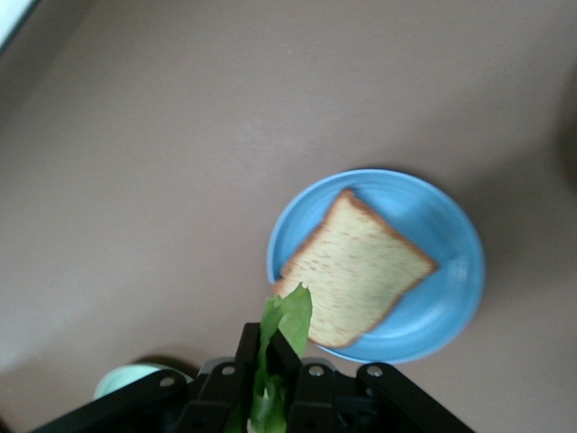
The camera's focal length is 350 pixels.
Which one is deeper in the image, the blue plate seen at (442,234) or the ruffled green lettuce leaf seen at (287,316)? the blue plate
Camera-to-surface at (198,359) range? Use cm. 44.5 cm
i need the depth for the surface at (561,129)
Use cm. 28.6 cm
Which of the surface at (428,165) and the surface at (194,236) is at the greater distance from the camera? the surface at (194,236)
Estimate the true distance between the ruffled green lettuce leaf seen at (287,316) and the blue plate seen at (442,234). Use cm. 22.6 cm
